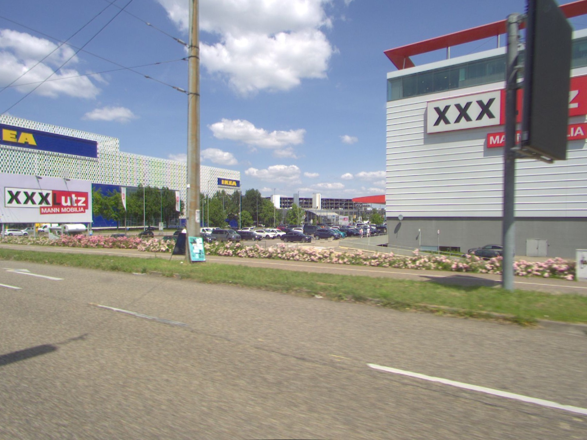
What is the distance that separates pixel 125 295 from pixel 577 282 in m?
11.3

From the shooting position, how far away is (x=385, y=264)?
13.1 meters

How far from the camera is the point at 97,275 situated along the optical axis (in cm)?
1099

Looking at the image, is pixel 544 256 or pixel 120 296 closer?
pixel 120 296

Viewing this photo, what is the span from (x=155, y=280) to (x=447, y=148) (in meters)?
50.0

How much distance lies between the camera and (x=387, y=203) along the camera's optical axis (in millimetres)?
56142

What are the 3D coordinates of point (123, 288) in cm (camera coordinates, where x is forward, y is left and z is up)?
(882, 421, -164)

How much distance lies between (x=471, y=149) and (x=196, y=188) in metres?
47.0

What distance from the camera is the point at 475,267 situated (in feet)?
37.5

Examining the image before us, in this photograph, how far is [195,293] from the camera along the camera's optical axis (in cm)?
830

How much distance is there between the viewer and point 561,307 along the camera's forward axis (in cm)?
640

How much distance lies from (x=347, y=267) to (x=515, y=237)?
6.02m

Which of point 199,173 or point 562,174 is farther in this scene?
point 562,174

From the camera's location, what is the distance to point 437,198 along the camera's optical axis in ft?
171

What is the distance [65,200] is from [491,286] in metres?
38.6

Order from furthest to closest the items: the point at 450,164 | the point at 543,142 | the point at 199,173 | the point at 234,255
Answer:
the point at 450,164 → the point at 234,255 → the point at 199,173 → the point at 543,142

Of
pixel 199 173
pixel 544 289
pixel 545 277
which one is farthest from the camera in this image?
pixel 199 173

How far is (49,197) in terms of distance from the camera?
113 ft

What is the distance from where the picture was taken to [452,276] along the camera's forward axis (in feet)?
34.4

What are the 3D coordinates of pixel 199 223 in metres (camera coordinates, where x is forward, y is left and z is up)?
(12.88, 3.38, -0.12)

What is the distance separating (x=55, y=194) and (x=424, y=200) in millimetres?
46177

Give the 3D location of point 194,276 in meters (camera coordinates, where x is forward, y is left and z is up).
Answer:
(10.39, 2.89, -1.58)

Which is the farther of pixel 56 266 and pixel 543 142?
pixel 56 266
